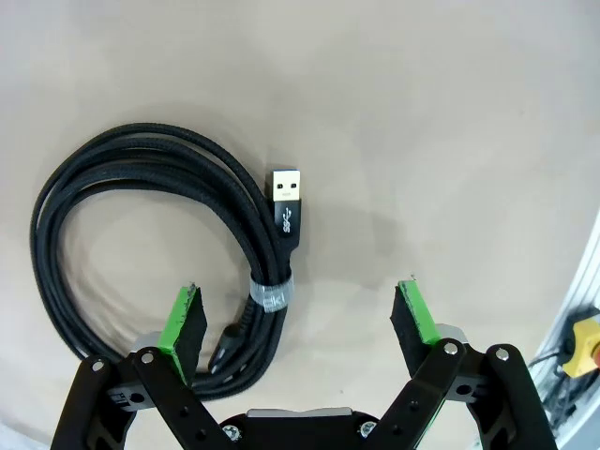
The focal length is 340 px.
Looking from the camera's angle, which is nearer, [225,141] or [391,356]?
[225,141]

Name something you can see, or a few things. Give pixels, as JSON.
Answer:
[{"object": "coiled black cable", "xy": [142, 235]}]

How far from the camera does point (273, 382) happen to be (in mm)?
190

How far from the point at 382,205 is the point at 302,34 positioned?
79 millimetres

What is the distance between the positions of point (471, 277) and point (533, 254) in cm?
4.2

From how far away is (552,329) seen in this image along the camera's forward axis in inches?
14.97

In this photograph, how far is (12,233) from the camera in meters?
0.149

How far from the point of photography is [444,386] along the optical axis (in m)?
0.082

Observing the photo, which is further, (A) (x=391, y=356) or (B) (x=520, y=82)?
(A) (x=391, y=356)

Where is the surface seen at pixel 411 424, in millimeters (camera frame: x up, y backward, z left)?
(-47, -70, -27)

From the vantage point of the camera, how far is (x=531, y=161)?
0.137 metres

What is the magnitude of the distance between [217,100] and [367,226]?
0.084m

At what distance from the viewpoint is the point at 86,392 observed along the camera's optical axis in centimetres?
7.8

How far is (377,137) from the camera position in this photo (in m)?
0.134

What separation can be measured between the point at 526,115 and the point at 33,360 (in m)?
0.357

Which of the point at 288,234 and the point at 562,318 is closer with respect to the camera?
the point at 288,234

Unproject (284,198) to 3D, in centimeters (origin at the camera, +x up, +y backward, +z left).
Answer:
(1.3, -13.7, 0.6)

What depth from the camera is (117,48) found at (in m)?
0.115
